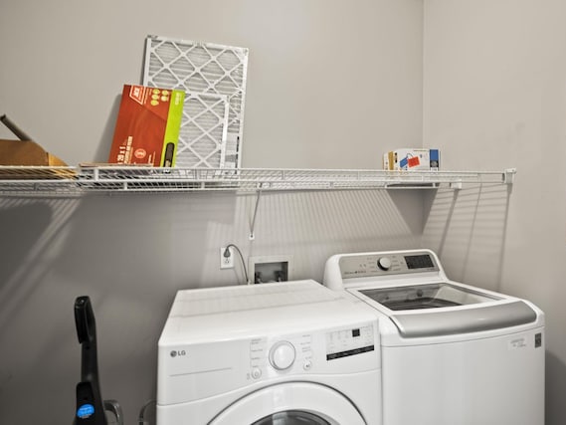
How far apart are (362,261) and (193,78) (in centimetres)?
121

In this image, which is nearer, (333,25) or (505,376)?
(505,376)

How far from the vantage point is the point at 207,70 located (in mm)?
1369

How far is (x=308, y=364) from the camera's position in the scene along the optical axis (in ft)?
2.73

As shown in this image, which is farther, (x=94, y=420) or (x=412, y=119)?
(x=412, y=119)

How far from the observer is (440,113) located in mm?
1651

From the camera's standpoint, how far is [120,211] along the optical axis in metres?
1.29

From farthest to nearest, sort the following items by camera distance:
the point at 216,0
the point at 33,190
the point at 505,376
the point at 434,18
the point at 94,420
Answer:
the point at 434,18 → the point at 216,0 → the point at 33,190 → the point at 505,376 → the point at 94,420

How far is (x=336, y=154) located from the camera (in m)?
1.60

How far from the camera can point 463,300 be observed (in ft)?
4.08

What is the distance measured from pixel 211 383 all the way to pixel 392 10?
6.77 ft

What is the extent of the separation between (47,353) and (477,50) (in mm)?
2393

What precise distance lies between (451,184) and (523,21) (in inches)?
29.3

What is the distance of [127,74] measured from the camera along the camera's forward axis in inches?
50.6

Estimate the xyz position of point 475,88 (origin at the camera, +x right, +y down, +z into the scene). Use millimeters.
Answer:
(945, -609, 1425)

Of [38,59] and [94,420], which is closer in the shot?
[94,420]

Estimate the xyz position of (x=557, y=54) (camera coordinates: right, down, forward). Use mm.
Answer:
(1041, -600, 1108)

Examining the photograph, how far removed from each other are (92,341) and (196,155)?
0.82 meters

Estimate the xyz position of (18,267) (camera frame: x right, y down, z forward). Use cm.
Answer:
(-109, 23, 117)

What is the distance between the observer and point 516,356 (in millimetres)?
986

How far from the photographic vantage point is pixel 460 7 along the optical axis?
4.97 ft

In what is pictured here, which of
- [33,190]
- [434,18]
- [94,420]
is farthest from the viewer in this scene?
[434,18]

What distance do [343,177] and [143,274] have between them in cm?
107
